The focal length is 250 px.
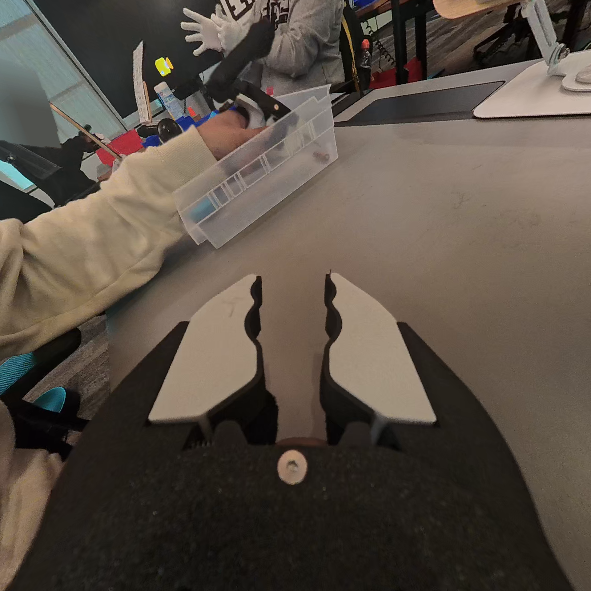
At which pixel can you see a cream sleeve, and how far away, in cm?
(105, 230), 35.2 cm

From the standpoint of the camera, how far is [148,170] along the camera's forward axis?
34.7 cm

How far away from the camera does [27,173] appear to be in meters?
1.36

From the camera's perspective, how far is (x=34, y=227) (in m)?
0.32

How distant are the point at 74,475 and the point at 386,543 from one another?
61 mm

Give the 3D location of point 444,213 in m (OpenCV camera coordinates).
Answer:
(0.152, -0.084, 0.253)

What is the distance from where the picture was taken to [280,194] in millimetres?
409

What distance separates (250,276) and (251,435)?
128 millimetres

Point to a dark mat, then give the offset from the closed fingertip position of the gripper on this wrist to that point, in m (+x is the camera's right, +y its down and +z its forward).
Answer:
(416, 102), offset (0.226, -0.351, 0.320)

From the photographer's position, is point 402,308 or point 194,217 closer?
point 402,308

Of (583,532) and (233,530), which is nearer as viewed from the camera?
(233,530)

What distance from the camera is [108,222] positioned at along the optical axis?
351 millimetres

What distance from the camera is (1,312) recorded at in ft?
0.98

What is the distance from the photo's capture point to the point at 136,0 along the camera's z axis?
249.0cm

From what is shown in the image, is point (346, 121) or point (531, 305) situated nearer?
point (531, 305)

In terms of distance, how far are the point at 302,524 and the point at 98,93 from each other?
5.49 metres

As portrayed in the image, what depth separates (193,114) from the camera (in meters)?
2.96

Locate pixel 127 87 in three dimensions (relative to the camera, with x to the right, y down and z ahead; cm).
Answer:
(-185.3, -229.2, 273.7)

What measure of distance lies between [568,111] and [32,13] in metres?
5.55
